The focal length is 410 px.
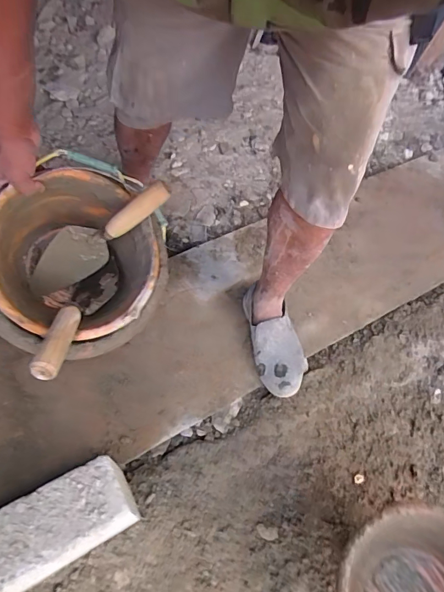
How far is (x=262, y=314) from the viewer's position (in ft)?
2.863

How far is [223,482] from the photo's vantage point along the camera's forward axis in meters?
0.792

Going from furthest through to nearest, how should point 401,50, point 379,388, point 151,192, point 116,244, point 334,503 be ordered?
point 379,388 > point 334,503 > point 116,244 > point 151,192 > point 401,50

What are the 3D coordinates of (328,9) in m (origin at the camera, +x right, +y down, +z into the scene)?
(0.076, -0.205, 0.291)

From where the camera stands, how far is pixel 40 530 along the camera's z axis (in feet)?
1.852

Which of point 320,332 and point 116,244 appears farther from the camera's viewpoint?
point 320,332

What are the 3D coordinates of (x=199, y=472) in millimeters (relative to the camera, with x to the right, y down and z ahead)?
(-44, 342, 787)

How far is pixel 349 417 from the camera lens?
88.0cm

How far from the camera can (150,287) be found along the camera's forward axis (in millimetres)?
646

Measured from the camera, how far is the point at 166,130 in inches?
33.86

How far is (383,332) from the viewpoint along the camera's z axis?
981 mm

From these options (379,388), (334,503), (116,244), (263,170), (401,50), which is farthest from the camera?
(263,170)

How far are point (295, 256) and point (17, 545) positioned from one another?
1.999 ft

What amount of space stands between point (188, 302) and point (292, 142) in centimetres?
48.8

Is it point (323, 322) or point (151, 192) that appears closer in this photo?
point (151, 192)

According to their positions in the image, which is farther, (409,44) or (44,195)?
(44,195)

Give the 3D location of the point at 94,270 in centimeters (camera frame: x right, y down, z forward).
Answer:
(-22.3, -4.4, 71.3)

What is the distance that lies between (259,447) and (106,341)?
401mm

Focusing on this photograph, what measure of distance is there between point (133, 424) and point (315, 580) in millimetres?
447

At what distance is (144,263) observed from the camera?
0.667 metres

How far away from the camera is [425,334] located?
0.987 m

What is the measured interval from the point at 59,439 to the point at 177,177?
29.91 inches

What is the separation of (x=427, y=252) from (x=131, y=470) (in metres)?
0.919
